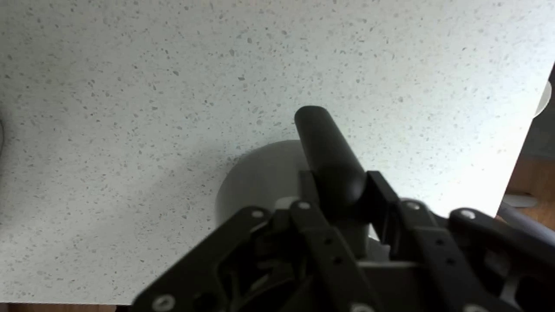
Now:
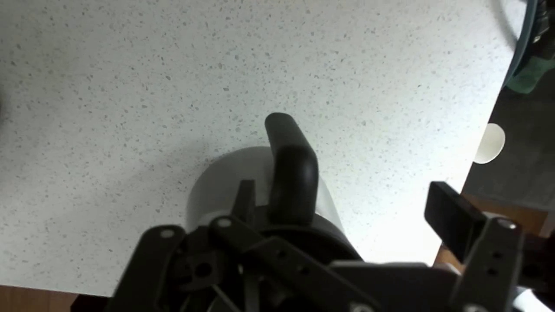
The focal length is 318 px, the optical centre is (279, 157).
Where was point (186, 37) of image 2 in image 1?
[190, 24]
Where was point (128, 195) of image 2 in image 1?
[151, 204]
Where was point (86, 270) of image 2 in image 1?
[119, 282]
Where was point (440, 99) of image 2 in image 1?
[489, 61]
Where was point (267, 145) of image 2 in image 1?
[295, 138]
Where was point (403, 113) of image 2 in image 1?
[446, 82]
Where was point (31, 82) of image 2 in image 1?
[30, 95]
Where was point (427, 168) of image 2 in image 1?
[476, 142]
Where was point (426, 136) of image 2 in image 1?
[474, 106]
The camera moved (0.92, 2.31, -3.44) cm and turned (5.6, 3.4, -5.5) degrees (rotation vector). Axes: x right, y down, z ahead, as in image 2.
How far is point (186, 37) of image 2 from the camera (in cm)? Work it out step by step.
Match in image 1: (190, 24)
Lens distortion: small
Corrected for the turn = (190, 24) rotated by (-5.6, -3.4, 5.5) degrees = (185, 49)
Shift in y = 49 - 37 = 12 px
Pixels from centre = 49 - 157 = -108 px
Depth = (focal length · move down - pixels from centre · move ahead) / shift = (318 · 2.31 - (-108) · (-3.44)) / 12 = (734.58 - 371.52) / 12 = 363.06 / 12 = 30.3 cm
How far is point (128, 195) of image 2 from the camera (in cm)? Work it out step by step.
Match in image 1: (151, 204)
Lens distortion: small
Corrected for the turn = (151, 204) rotated by (-5.6, -3.4, 5.5) degrees = (120, 224)
Shift in y = 224 - 195 = 29 px
Pixels from centre = 224 - 157 = 67 px
Depth = (focal length · move down - pixels from centre · move ahead) / shift = (318 · 2.31 - 67 · (-3.44)) / 29 = (734.58 - (-230.48)) / 29 = 965.06 / 29 = 33.3 cm
